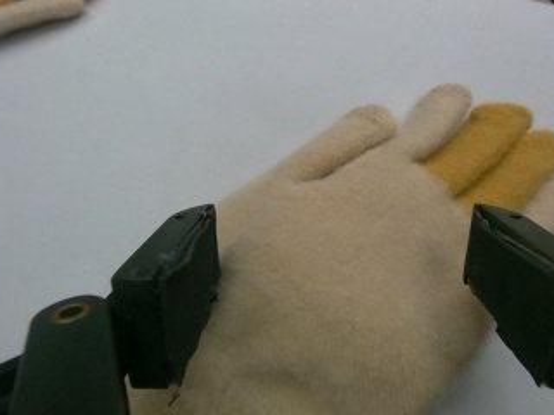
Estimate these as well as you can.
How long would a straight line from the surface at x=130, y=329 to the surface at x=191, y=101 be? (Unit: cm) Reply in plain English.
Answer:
Straight-line distance, the surface at x=130, y=329 to the surface at x=191, y=101: 12.8 cm.
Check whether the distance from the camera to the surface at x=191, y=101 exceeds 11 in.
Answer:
no
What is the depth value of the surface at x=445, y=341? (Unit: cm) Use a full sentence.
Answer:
From where the picture was taken, the surface at x=445, y=341 is about 8.9 cm away.
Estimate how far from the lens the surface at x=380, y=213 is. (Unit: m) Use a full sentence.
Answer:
In this image, the depth of the surface at x=380, y=213 is roughly 0.122 m.
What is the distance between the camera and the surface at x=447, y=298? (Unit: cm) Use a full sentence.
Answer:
Looking through the camera, the surface at x=447, y=298 is about 9.4 cm away.
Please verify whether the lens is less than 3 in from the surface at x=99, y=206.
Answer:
no
